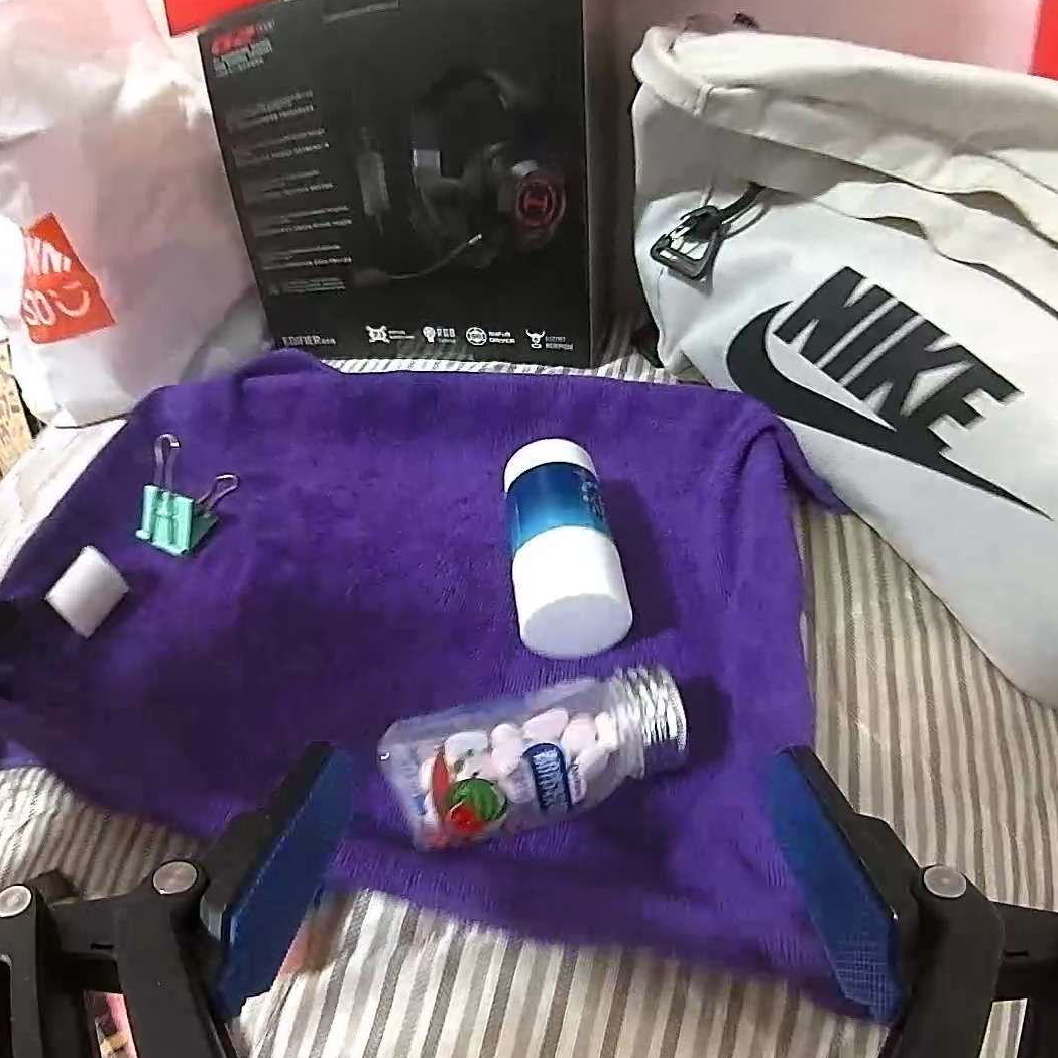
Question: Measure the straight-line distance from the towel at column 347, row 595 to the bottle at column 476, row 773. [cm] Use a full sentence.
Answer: As the crow flies, the towel at column 347, row 595 to the bottle at column 476, row 773 is 10.6 cm.

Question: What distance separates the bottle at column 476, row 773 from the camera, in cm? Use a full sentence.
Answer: The camera is separated from the bottle at column 476, row 773 by 15.1 cm.

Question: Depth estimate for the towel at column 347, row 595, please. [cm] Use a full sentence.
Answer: Measured from the camera, the towel at column 347, row 595 is 22.7 cm away.

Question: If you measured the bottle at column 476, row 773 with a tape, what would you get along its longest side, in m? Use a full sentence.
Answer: The overall length of the bottle at column 476, row 773 works out to 0.079 m.

